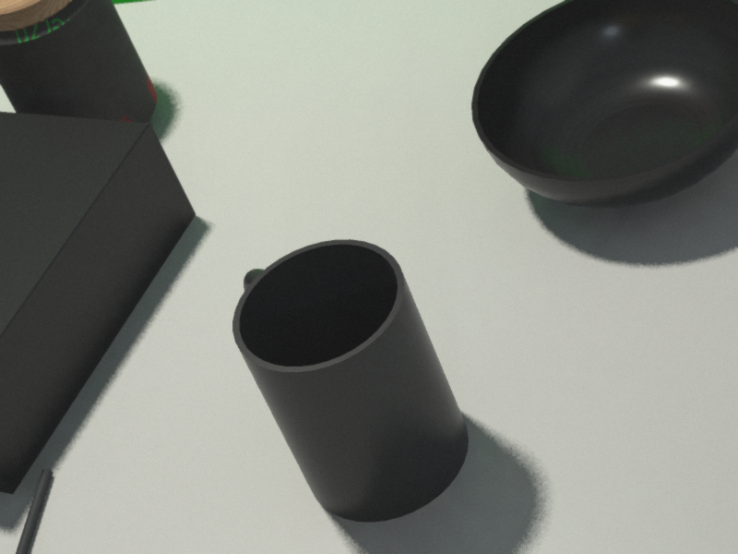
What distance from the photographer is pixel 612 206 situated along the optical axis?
0.948m

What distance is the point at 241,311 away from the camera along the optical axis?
858 mm

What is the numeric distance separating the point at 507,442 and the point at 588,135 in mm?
196

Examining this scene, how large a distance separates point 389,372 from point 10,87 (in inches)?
14.52

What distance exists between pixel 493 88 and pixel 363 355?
239 mm

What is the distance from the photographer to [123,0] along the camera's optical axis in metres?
1.507

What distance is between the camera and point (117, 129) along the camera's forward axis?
3.398 feet

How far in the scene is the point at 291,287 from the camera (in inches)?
34.71

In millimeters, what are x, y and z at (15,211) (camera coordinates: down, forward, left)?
(-33, 1013, 178)

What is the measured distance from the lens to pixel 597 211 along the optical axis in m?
0.983

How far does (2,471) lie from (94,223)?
0.431 feet

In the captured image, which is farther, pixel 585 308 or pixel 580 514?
pixel 585 308

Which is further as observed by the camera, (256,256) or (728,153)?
(256,256)

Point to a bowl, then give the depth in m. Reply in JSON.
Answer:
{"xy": [613, 99], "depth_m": 1.031}

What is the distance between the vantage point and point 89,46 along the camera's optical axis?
1089mm

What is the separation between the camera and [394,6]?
45.46 inches

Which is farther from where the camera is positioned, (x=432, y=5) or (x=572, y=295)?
(x=432, y=5)

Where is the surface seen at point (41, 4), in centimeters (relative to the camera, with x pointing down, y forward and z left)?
(-14.4, 106.5, 17.3)
